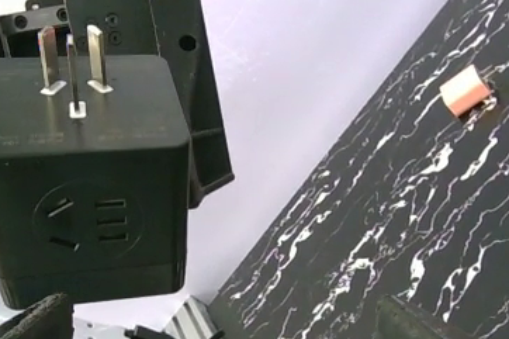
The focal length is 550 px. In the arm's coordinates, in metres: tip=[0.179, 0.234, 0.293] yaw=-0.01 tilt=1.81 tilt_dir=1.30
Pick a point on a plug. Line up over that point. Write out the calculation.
Plug: at (78, 166)
Spot straight below the gripper: below the picture
Gap right in the picture ≈ 0.002 m
Gap up in the picture ≈ 0.012 m
Picture right, in the arm's axes = (cos(yaw), sin(yaw)) = (cos(-0.01), sin(-0.01)) = (1.000, -0.010)
Picture up, in the arm's axes = (-sin(yaw), cos(yaw)) = (0.010, 1.000)
Move = gap right × picture right + gap up × picture up = 0.002 × (1.000, -0.010) + 0.012 × (0.010, 1.000) = (0.002, 0.012) m
Goal = tip + move = (0.179, 0.234) + (0.002, 0.012) = (0.181, 0.246) m
Distance to move = √(0.002² + 0.012²) = 0.012 m
Lined up already (within 0.02 m)? 0.012 < 0.02, so yes
